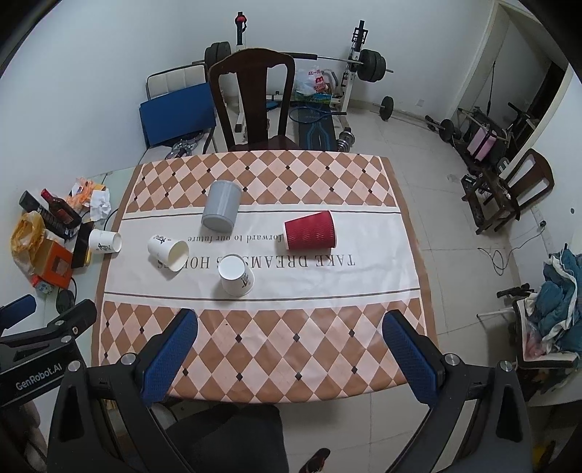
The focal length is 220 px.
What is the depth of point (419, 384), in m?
0.069
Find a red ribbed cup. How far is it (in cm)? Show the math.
Pixel: (310, 230)
Edge pixels: (284, 238), (334, 229)
Span in the image = √((334 - 284)² + (238 - 229)²) = 51 px
Real span ≈ 10.9 cm
Depth = focal length × real span / span in the image = 220 × 10.9 / 51 = 47.0 cm
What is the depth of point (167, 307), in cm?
44.6
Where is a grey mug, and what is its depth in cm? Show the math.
Pixel: (221, 206)
Edge pixels: (215, 231), (228, 180)
Span in the image = √((228 - 215)² + (231 - 180)²) = 53 px
Real span ≈ 12.3 cm
Depth = focal length × real span / span in the image = 220 × 12.3 / 53 = 51.1 cm
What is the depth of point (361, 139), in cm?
185.3
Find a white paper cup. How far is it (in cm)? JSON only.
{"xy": [236, 275], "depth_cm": 40.3}
